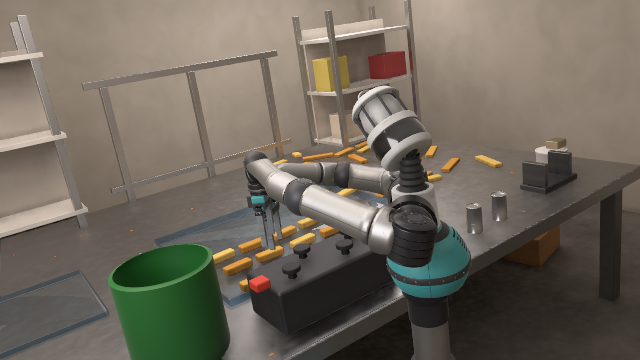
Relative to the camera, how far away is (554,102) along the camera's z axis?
15.481 ft

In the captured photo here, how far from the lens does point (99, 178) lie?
5.020 metres

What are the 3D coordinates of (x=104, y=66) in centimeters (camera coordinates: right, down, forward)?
(-203.9, -107.4, 488.8)

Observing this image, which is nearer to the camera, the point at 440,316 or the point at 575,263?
the point at 440,316

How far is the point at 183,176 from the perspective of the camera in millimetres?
5506

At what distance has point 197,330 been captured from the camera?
67.05 inches

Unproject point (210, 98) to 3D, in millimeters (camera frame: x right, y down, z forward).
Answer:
(-1175, -874, 5543)

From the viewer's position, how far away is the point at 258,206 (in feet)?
4.814

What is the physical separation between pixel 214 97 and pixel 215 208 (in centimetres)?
246.2

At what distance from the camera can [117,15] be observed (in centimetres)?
488.4

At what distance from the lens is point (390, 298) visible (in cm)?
201.1

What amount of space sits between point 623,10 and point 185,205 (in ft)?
11.988

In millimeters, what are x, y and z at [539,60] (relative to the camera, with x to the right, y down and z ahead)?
(2007, -1092, 4723)

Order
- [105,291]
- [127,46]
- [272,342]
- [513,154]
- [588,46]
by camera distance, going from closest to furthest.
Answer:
1. [272,342]
2. [105,291]
3. [513,154]
4. [588,46]
5. [127,46]

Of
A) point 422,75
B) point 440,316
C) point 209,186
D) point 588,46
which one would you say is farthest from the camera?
point 422,75

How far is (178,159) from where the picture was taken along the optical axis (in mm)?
5445

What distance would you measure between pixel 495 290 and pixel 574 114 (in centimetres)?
200.7

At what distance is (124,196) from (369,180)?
422.2cm

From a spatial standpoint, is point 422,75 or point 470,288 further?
point 422,75

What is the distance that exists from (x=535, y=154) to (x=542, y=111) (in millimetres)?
1523

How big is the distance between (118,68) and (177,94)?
623 millimetres

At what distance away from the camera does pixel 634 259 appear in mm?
3672
